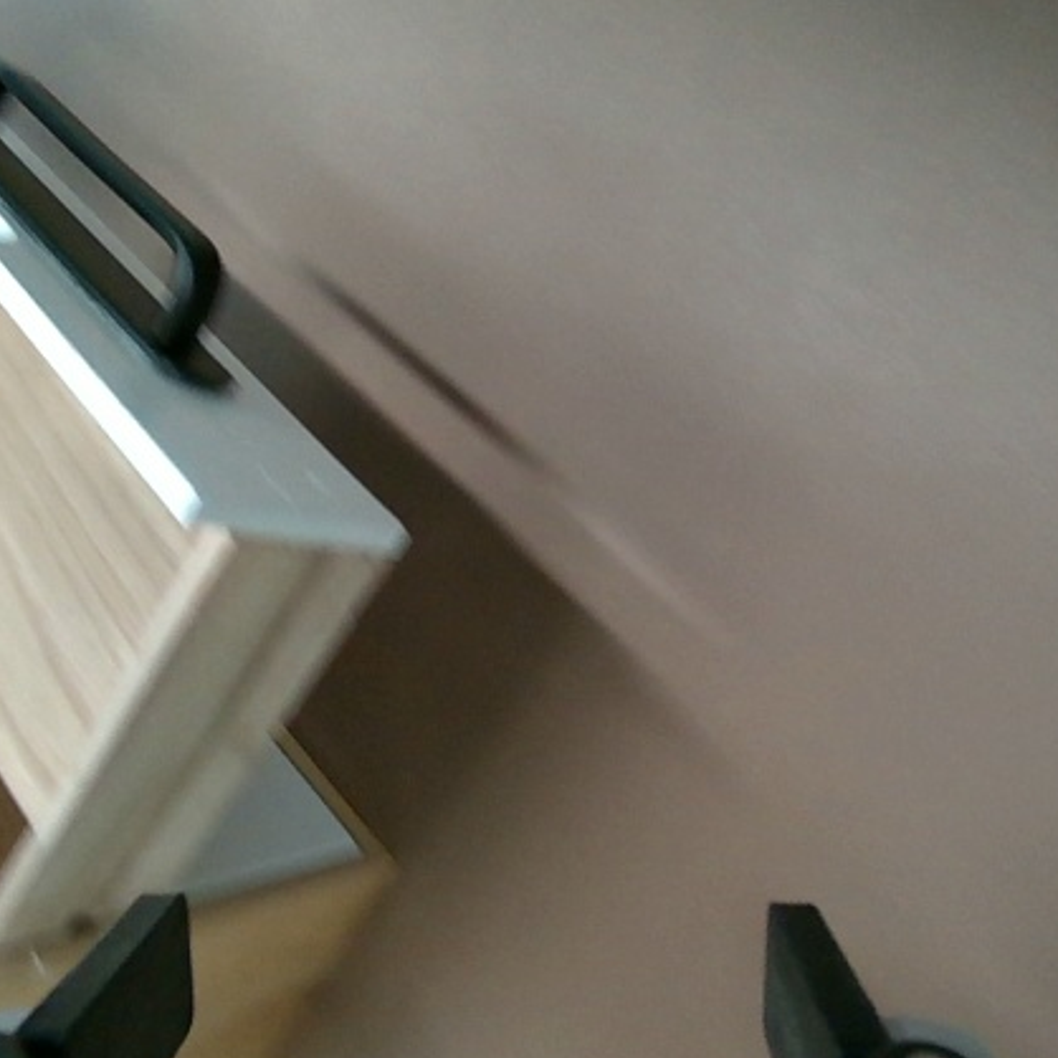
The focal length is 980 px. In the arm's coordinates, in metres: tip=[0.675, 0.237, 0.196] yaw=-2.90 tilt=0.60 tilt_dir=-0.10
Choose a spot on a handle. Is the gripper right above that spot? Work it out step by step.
Handle: at (1, 82)
Going straight down, the gripper lands at: (821, 777)
Error right in the image ~ -0.239 m
Error up in the image ~ 0.246 m
Image right, in the arm's axes = (cos(yaw), sin(yaw)) = (cos(-2.90), sin(-2.90)) = (-0.971, -0.239)
Image up, in the arm's axes = (-sin(yaw), cos(yaw)) = (0.239, -0.971)
Move = error right * image right + error up * image up = -0.239 * (-0.971, -0.239) + 0.246 * (0.239, -0.971) = (0.291, -0.182) m
Target = tip + move = (0.675, 0.237) + (0.291, -0.182) = (0.966, 0.055) m
Length of the move = sqrt(0.291**2 + (-0.182)**2) = 0.343 m
Lined up (within 0.02 m)? 0.343 >= 0.02, so no
